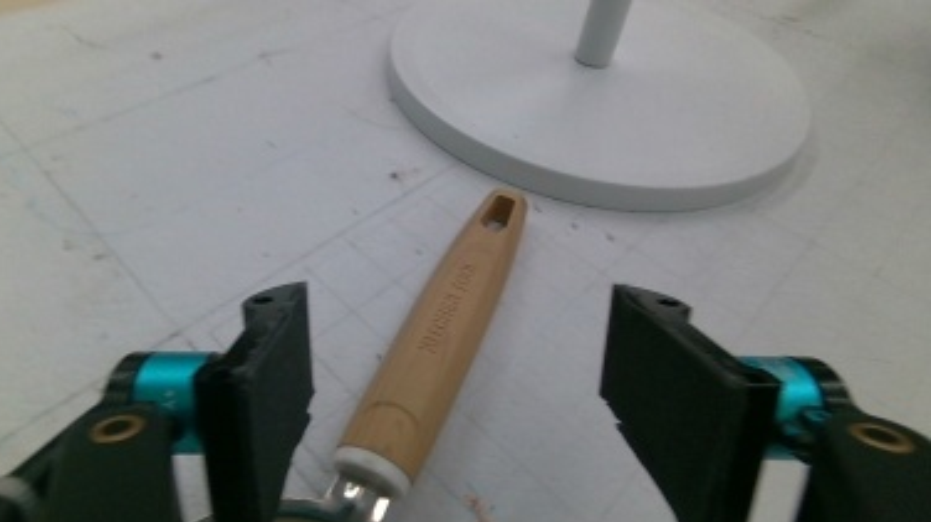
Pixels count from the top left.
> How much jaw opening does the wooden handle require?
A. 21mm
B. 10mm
A
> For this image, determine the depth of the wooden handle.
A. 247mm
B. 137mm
B
